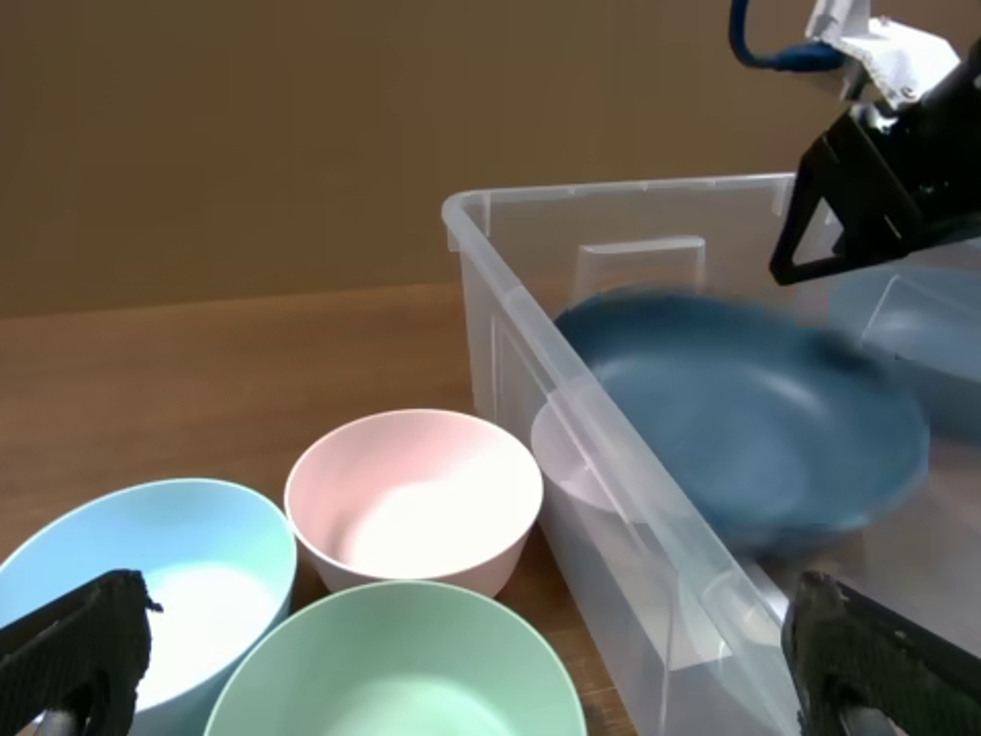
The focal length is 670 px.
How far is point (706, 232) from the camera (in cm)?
44.9
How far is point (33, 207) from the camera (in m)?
0.520
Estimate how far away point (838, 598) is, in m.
0.083
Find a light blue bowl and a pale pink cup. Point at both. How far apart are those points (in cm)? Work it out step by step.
Light blue bowl: at (195, 530), depth ≈ 31.3 cm
Pale pink cup: at (413, 497), depth ≈ 35.7 cm
Gap across the image ≈ 10.0 cm
Depth gap = 35.7 - 31.3 = 4.4 cm
Total distance = sqrt(gap across the image^2 + depth gap^2) = sqrt(10.0^2 + 4.4^2) = 10.9 cm
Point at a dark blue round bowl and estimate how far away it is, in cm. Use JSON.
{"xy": [777, 420], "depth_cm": 37.5}
